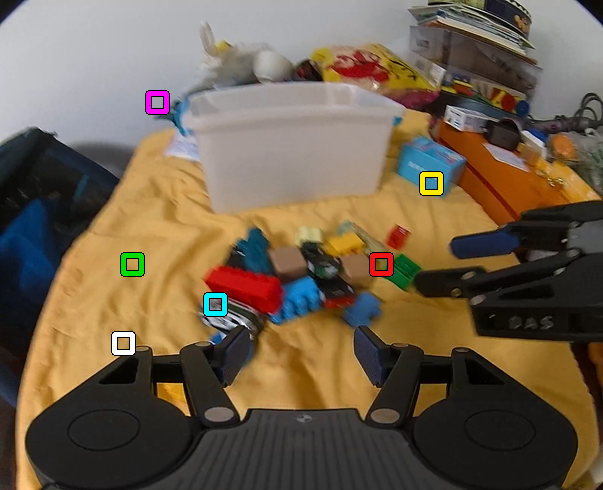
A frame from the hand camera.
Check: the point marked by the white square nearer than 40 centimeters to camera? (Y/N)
Y
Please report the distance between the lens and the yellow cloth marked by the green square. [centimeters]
Close to 28.7 centimeters.
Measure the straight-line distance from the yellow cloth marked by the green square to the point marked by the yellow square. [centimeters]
Best guess: 45.9 centimeters.
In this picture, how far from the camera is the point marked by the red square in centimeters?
Around 30.7 centimeters.
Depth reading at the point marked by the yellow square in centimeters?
42.2 centimeters.
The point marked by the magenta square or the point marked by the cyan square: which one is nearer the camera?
The point marked by the cyan square, I think.
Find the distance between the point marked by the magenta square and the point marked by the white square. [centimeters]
They're about 78.0 centimeters apart.
